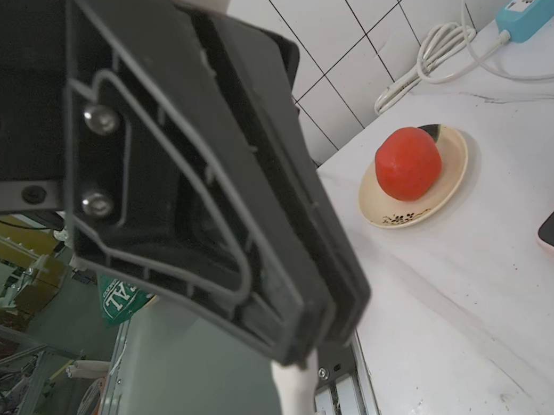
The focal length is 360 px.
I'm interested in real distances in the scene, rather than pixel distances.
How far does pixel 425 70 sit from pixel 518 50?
137 millimetres

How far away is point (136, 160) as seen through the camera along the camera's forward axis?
0.285ft

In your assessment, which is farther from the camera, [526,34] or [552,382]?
[526,34]

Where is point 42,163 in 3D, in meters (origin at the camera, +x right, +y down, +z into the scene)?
(-0.056, -0.009, 0.096)

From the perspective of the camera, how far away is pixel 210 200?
71 millimetres

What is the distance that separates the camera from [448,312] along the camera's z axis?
32.4 centimetres

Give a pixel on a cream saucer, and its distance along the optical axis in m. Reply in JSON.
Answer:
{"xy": [453, 185], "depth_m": 0.393}

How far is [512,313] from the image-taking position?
0.282 m

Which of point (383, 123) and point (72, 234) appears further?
point (383, 123)

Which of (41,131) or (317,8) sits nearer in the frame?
(41,131)

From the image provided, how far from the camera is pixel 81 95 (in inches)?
3.33

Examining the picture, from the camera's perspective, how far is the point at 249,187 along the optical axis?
68 millimetres

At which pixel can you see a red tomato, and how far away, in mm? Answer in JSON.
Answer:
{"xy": [409, 164], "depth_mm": 400}

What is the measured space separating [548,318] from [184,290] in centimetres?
30.9

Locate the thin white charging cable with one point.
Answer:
(299, 395)

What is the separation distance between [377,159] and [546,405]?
287 millimetres

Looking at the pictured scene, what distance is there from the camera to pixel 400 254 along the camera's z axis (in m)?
0.406

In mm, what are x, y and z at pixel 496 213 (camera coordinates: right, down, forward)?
(228, 5, 345)

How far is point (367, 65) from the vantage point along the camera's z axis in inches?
23.81
